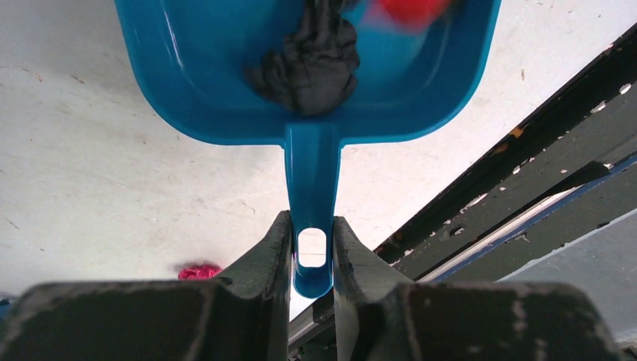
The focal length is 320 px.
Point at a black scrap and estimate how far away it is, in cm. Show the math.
Pixel: (309, 64)
Edges: (279, 103), (350, 22)
Span in the image = √((350 − 279)² + (103 − 22)²) = 108 px
Real span ≈ 3.9 cm
Depth = focal length × real span ÷ span in the image = 320 × 3.9 ÷ 108 = 11.6 cm
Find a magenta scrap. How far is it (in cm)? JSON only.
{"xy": [199, 271], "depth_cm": 27.3}
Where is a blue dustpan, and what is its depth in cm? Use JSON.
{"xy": [225, 75], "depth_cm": 12.4}
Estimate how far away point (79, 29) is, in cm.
13.5
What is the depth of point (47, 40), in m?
0.137
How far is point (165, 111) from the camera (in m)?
0.106
